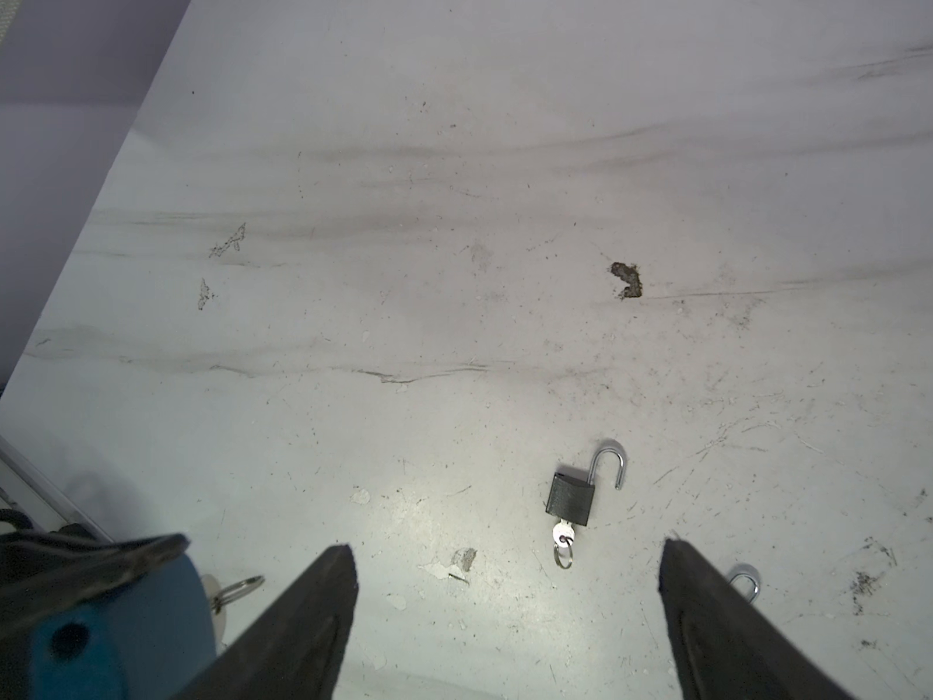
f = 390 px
The axial distance from the jaws to the black padlock located at (570, 494) is 0.152 metres.
In the left-right direction, the black padlock located at (570, 494) is displaced from the claw by 0.053 metres to the right.
